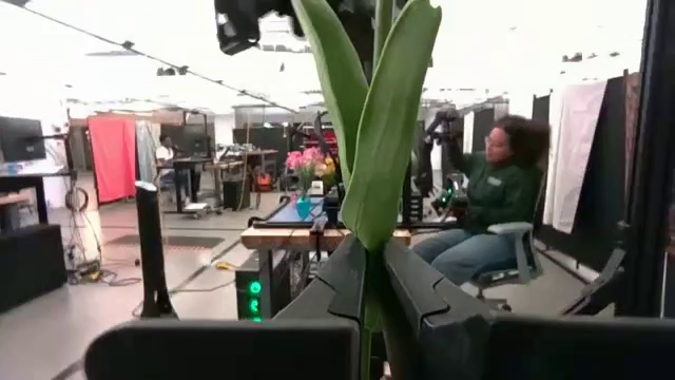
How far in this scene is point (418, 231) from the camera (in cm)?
166.1

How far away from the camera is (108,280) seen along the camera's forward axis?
3094 millimetres

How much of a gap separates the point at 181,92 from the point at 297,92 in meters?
1.824

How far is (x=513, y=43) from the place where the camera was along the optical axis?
4187 millimetres

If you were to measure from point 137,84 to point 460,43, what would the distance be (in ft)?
15.527

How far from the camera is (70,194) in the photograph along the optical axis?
3.596 m

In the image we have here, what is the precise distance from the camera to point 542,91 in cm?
395.7

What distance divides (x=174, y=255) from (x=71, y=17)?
259.0cm

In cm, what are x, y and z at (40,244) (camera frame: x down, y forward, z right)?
(43.0, 281.2, -248.8)

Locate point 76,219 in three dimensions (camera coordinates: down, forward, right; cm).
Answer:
(27.6, 354.8, -276.1)

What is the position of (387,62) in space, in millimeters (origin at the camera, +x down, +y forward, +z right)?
(-35, 91, 13)

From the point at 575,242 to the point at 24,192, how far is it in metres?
5.172

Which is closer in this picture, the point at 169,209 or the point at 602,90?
the point at 602,90

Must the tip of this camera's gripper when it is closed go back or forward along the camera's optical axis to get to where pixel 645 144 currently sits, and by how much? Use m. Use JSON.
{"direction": "forward", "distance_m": 0.310}

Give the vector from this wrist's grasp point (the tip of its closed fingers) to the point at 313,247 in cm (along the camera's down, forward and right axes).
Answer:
(22.9, 144.2, -12.7)

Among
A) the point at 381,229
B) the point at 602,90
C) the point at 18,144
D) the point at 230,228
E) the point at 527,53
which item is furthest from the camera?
the point at 230,228

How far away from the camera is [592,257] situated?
2895 mm

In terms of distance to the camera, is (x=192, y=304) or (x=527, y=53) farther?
(x=527, y=53)

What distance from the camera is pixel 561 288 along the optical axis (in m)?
2.802

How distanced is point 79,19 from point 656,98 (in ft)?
14.918

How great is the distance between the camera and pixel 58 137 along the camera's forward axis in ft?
11.860

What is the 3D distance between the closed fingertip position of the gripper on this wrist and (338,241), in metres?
1.433

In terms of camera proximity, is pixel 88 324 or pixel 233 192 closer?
pixel 88 324

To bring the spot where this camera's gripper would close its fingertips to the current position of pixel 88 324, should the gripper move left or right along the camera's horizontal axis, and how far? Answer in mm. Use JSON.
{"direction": "left", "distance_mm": 1774}

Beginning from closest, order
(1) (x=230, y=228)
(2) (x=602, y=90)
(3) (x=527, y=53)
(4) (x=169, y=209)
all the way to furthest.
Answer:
(2) (x=602, y=90) < (3) (x=527, y=53) < (1) (x=230, y=228) < (4) (x=169, y=209)

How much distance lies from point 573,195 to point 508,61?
2131 millimetres

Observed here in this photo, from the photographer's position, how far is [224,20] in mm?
248
